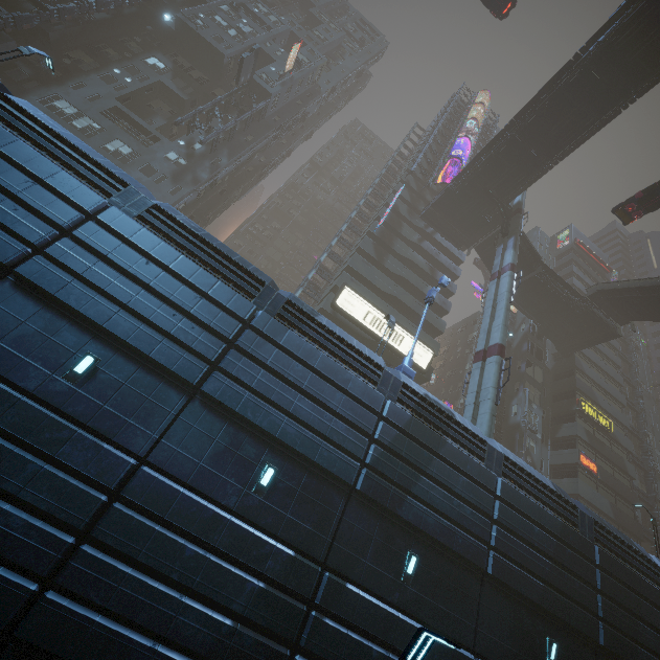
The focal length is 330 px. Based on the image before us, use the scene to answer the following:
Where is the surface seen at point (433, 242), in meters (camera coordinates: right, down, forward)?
(12.51, -10.66, 40.39)

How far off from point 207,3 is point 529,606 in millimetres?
56496

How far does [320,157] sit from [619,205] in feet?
218

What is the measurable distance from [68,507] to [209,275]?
24.5 feet

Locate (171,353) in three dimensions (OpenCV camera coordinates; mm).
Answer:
(-4821, 687, 10157)

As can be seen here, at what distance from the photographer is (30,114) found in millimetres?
11684

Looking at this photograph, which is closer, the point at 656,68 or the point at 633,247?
the point at 656,68

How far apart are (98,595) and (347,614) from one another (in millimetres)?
6354

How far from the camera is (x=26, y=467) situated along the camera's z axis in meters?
7.75

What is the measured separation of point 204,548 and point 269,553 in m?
1.73

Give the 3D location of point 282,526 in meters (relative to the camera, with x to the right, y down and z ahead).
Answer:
(-1.38, 5.75, 9.82)

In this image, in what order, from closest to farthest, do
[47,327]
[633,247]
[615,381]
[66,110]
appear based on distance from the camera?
1. [47,327]
2. [66,110]
3. [615,381]
4. [633,247]

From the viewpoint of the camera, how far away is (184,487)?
9.31m

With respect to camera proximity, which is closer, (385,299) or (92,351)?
(92,351)

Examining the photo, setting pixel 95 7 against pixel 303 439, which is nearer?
pixel 303 439

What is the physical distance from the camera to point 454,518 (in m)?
12.3

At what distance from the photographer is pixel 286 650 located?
28.1 ft

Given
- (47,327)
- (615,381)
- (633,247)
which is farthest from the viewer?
(633,247)

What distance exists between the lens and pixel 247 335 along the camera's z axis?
37.7 ft

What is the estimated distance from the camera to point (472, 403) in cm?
2097

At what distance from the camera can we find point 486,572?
12100mm

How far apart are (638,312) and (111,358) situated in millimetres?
43191

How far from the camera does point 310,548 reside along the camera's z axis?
32.5 feet
